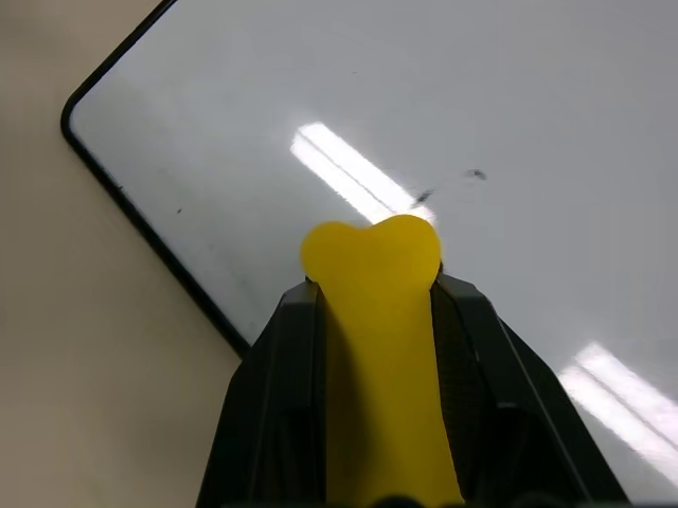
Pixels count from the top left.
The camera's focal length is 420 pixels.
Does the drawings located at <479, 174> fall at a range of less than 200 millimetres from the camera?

yes

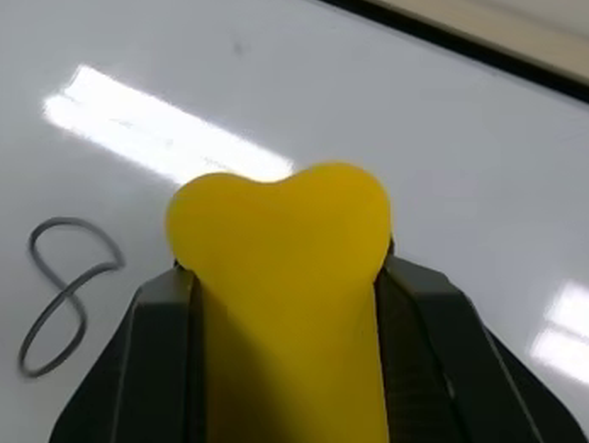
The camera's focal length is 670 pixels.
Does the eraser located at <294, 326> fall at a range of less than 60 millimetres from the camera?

no

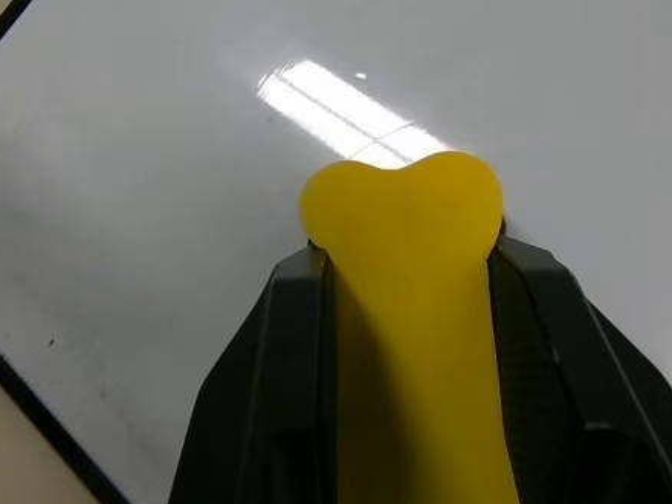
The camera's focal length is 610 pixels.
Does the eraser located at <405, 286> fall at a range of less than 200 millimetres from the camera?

yes

